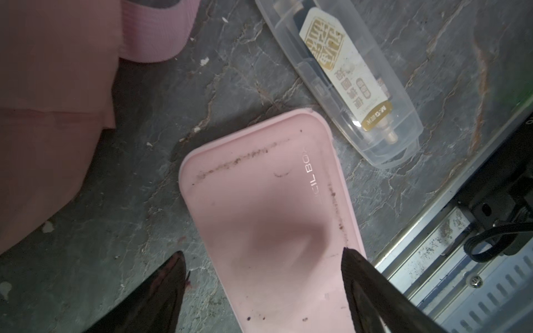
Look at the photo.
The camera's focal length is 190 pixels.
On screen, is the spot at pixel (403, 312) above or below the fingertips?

below

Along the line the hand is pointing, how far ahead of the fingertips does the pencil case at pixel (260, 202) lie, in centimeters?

approx. 2.6 cm

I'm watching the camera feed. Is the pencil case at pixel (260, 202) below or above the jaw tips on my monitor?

above

